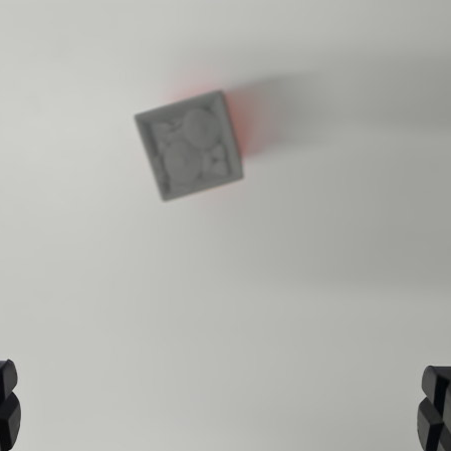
Any idea how wide the grey cube is (inches)? Number only.

2.2

Roughly how far is the grey cube at pixel (190, 144) from the white table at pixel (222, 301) in the actual scene (inches)? Number only.

7.1

which one closer to camera, the white table or the grey cube?

grey cube

